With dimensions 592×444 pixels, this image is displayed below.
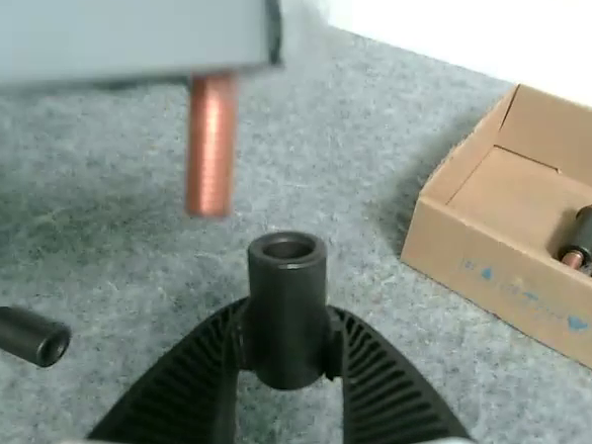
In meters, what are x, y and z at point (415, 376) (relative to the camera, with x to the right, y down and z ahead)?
(0.025, 0.032, 0.094)

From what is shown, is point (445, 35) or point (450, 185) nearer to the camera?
point (450, 185)

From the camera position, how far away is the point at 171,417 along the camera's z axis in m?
0.08

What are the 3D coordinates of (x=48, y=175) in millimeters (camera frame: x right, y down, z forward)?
(-158, -30, 300)

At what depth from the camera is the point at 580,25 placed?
1.209 feet

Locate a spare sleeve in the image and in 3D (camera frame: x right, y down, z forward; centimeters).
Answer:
(25, 335), at (-11.7, 4.9, 20.4)

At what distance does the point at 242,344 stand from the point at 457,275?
0.524 ft

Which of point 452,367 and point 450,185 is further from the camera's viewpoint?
point 450,185

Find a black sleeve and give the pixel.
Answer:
[286,302]

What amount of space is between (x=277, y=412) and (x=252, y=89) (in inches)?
10.84

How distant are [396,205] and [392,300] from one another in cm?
7.7

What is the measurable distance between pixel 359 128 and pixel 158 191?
0.16m

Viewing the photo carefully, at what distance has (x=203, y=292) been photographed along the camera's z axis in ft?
0.79

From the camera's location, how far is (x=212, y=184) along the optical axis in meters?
0.08

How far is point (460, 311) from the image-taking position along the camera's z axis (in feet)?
0.78

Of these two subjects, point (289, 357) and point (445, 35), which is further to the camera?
point (445, 35)

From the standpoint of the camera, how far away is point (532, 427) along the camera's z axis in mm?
196

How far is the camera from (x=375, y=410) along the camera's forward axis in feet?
0.28

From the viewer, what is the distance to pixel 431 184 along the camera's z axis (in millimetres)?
236
